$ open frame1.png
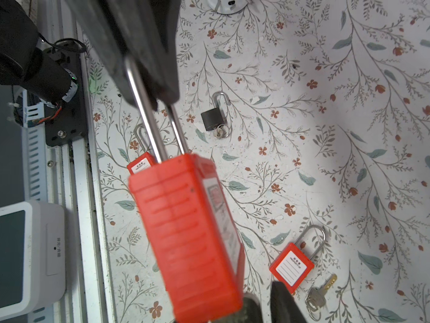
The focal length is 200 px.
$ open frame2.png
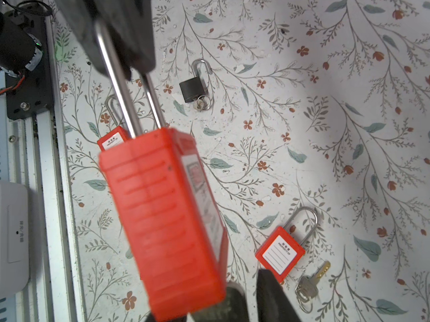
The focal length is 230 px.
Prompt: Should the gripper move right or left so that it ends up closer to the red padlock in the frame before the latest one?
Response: right

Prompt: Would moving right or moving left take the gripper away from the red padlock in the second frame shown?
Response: left

